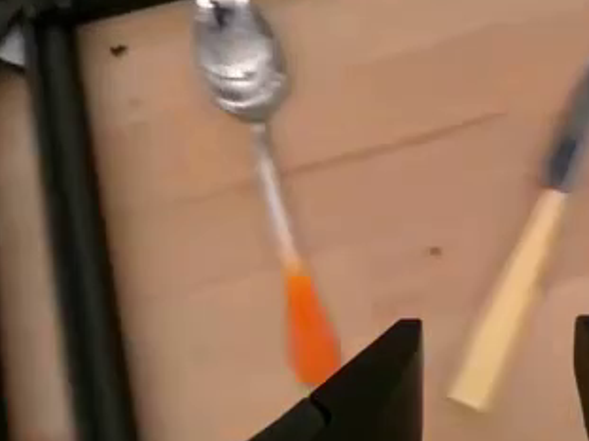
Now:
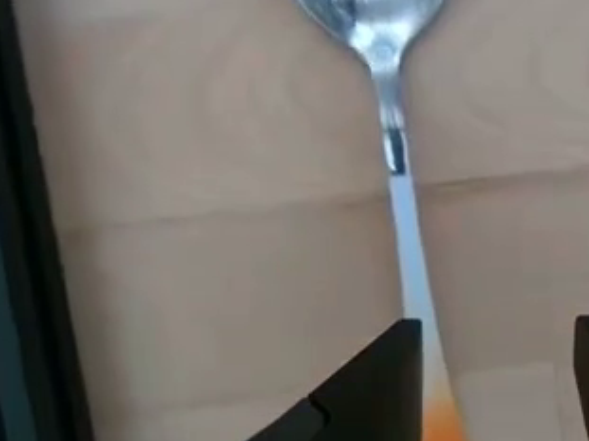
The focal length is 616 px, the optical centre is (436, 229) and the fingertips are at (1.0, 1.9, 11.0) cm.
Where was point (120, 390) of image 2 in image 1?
[144, 288]
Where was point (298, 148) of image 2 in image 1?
[219, 165]
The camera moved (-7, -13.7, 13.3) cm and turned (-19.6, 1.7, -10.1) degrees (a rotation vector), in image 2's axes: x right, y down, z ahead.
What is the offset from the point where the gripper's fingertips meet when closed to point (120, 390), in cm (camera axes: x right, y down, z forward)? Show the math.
In image 1: (144, 288)
Lens distortion: small
Corrected for the turn = (144, 288) rotated by (19.6, -1.7, 10.1) degrees = (122, 16)
Disparity in y = 16 − 390 = -374 px
Pixels from centre = 16 − 229 = -213 px
Depth = (focal length × move down − pixels from centre × move ahead) / disparity = (616 × (-13.7) − (-213) × 13.3) / (-374) = (-8439.2 − (-2832.9)) / (-374) = -5606.3 / (-374) = 15.0 cm
Right of the camera = (x − centre x) × depth / focal length = (120 − 436) × 15.0 / 616 = -7.7 cm
Down from the camera = (y − centre y) × depth / focal length = (390 − 229) × 15.0 / 616 = 3.9 cm
From the fingertips = (right, down, depth) − fingertips = (-7.7, 3.9, 15.0) − (1.0, 1.9, 11.0) = (-8.7, 2.0, 4.0) cm
Between the fingers? no
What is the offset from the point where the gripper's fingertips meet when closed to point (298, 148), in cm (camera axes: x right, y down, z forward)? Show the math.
In image 1: (219, 165)
Lens distortion: small
Corrected for the turn = (219, 165) rotated by (19.6, -1.7, 10.1) degrees = (208, -112)
Disparity in y = -112 − 148 = -260 px
Pixels from centre = -112 − 229 = -341 px
Depth = (focal length × move down − pixels from centre × move ahead) / disparity = (616 × (-13.7) − (-341) × 13.3) / (-260) = (-8439.2 − (-4535.3)) / (-260) = -3903.9 / (-260) = 15.0 cm
Right of the camera = (x − centre x) × depth / focal length = (298 − 436) × 15.0 / 616 = -3.4 cm
Down from the camera = (y − centre y) × depth / focal length = (148 − 229) × 15.0 / 616 = -2.0 cm
From the fingertips = (right, down, depth) − fingertips = (-3.4, -2.0, 15.0) − (1.0, 1.9, 11.0) = (-4.4, -3.9, 4.0) cm
Between the fingers? no
